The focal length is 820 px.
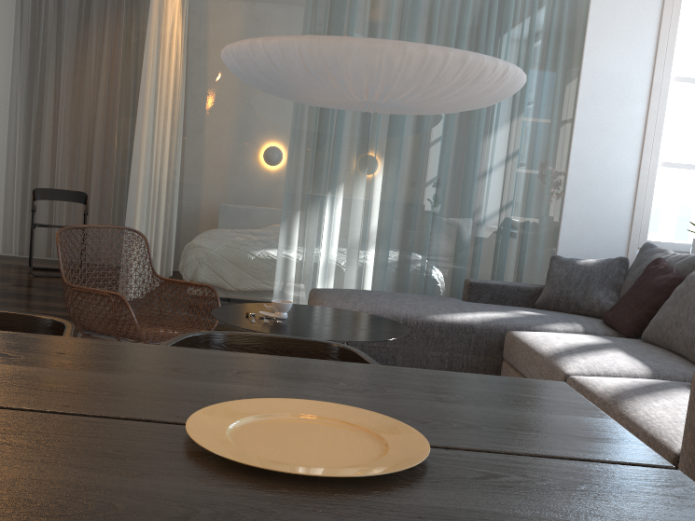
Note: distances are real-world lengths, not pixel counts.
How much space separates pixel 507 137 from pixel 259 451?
14.6 ft

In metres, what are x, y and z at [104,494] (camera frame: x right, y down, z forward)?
(-0.28, 0.27, 0.93)

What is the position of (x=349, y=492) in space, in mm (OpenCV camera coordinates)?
(2, 290, 1022)

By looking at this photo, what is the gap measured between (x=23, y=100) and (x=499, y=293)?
5316mm

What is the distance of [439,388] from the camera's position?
163cm

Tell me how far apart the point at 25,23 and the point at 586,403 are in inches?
301

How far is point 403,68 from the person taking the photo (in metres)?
3.42

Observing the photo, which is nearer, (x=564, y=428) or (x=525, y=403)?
(x=564, y=428)

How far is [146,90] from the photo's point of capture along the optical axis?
5.15 m

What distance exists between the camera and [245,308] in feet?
11.9

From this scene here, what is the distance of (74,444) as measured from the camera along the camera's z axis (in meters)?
1.08

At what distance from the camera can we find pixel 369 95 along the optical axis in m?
3.70

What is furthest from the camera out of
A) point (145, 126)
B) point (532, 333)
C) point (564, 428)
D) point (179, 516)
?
point (145, 126)

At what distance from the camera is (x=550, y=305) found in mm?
4873

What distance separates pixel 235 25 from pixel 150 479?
4521 mm

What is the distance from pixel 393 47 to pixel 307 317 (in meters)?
1.18

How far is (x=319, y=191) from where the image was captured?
208 inches

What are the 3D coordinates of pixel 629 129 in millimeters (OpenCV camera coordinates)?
(1768, -825, 5343)

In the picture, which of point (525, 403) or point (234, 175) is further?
point (234, 175)

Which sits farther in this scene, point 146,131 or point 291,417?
point 146,131

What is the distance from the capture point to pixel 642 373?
11.0ft

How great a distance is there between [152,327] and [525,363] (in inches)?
77.8

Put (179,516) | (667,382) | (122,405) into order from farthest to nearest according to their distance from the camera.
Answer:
(667,382), (122,405), (179,516)
